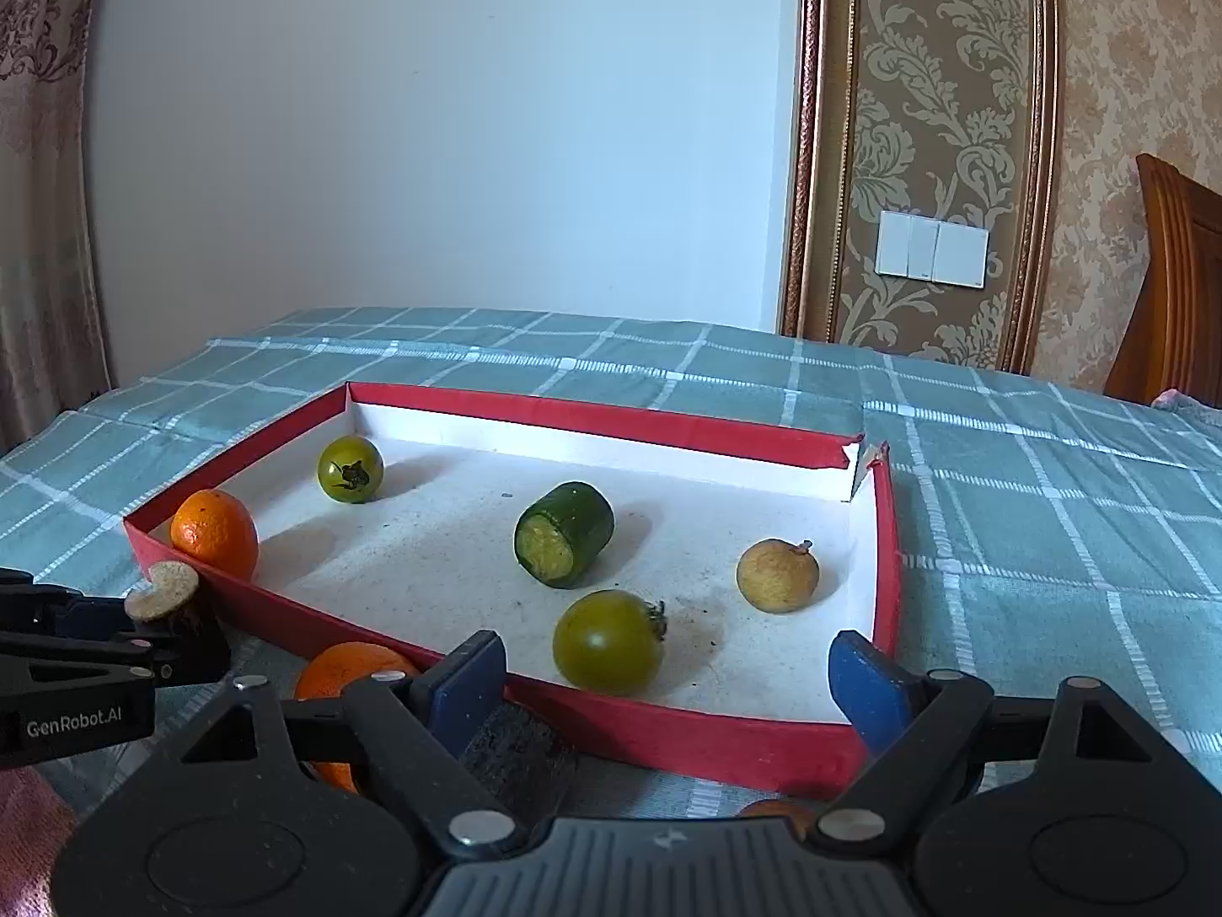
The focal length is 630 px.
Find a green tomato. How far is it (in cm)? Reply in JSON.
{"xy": [611, 635], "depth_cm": 18.2}
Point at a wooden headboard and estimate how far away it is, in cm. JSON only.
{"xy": [1191, 323], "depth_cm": 72.9}
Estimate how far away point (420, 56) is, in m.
0.684
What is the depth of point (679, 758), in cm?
16.1
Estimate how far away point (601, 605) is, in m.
0.188
